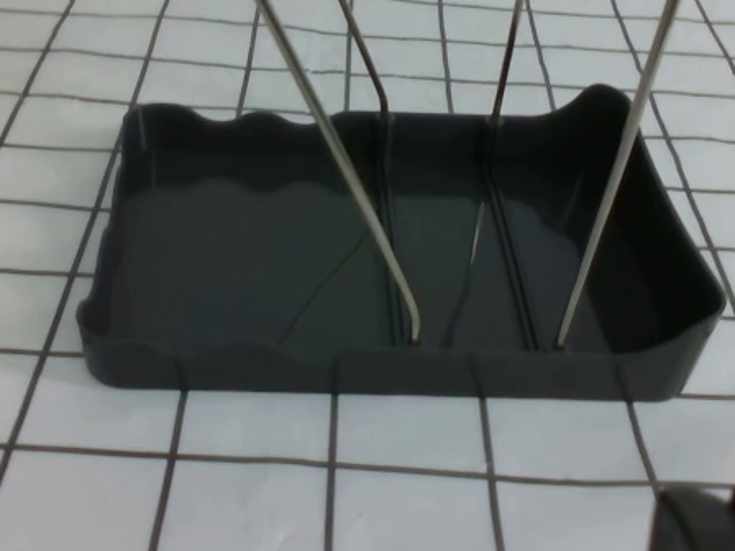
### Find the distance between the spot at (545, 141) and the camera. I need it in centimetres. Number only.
44.4

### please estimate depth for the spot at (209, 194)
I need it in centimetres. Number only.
41.4

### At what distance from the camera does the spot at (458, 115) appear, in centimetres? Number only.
43.8

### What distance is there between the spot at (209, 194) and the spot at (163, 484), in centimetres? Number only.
14.9

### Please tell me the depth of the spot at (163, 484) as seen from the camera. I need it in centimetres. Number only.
30.3

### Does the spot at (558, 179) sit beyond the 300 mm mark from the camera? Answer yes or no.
yes

